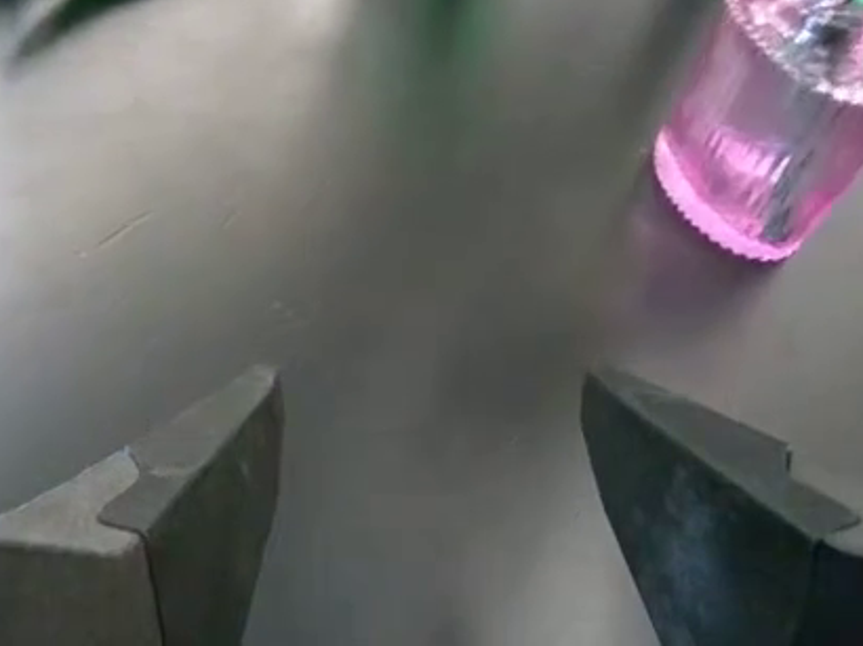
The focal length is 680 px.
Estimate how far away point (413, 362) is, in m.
0.201
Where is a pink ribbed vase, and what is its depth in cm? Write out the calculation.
Pixel: (796, 99)
Endpoints: (725, 246), (839, 5)
Size in pixels = sqrt((839 - 725)^2 + (246 - 5)^2) = 267 px
Actual size: about 7.7 cm
Depth = focal length * actual size / size in pixels = 680 * 7.7 / 267 = 19.6 cm
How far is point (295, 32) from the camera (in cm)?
30.6
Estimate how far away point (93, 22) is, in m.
0.308
